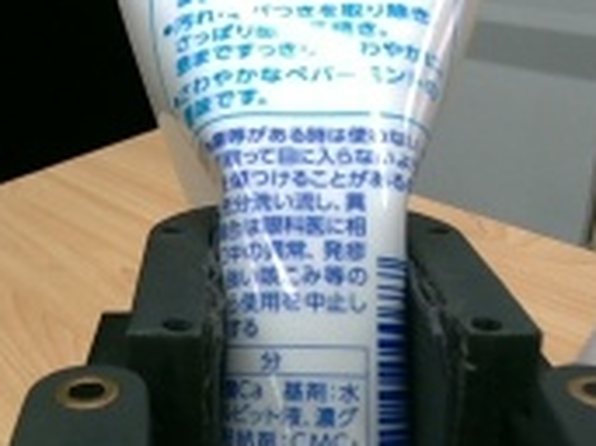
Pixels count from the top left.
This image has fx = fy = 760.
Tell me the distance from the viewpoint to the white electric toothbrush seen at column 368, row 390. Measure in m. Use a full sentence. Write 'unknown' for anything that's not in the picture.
unknown
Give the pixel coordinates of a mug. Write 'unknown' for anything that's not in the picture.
unknown
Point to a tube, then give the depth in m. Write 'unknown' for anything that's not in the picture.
column 304, row 158, 0.1 m
